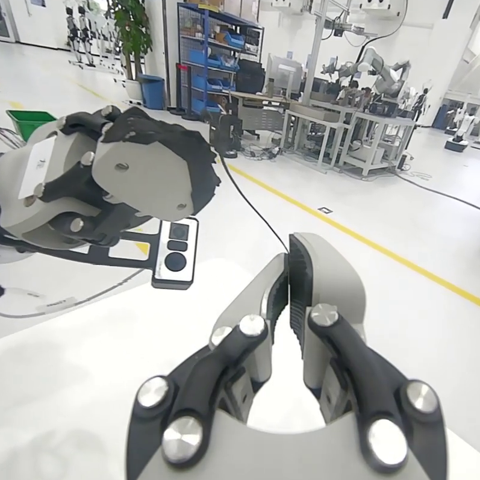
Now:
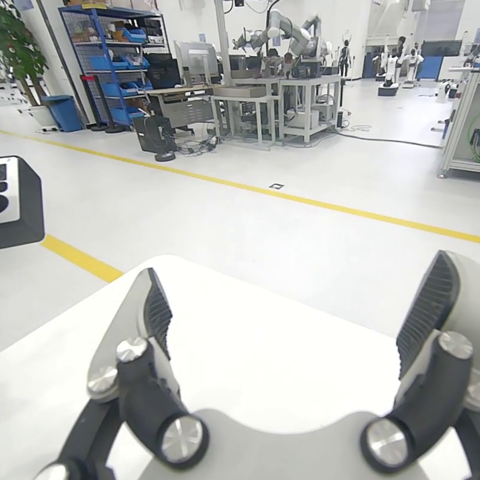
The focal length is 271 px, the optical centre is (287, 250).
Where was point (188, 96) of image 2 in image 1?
[264, 105]
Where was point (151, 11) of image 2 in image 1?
[255, 22]
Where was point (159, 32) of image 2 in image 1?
[256, 42]
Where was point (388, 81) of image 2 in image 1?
[458, 136]
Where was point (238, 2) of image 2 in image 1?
[337, 33]
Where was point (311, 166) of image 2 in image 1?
[362, 200]
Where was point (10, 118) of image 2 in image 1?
[105, 84]
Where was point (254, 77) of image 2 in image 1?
[331, 103]
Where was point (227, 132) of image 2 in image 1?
[290, 145]
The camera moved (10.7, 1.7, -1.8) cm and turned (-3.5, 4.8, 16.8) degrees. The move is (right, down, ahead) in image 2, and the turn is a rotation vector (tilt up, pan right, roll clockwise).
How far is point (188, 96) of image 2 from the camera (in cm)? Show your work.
Same point in image 1: (264, 105)
Lens distortion: small
Without the rotation = (264, 105) rotated by (3.5, -4.8, -16.8) degrees = (194, 97)
Parallax in x = 194 − 188 = 6 px, too small to triangulate
Estimated depth ≈ 380.2 cm
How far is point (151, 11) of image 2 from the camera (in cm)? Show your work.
Same point in image 1: (255, 22)
Lens distortion: small
Without the rotation = (255, 22) rotated by (3.5, -4.8, -16.8) degrees = (157, 11)
Parallax in x = 157 − 151 = 6 px, too small to triangulate
Estimated depth ≈ 434.3 cm
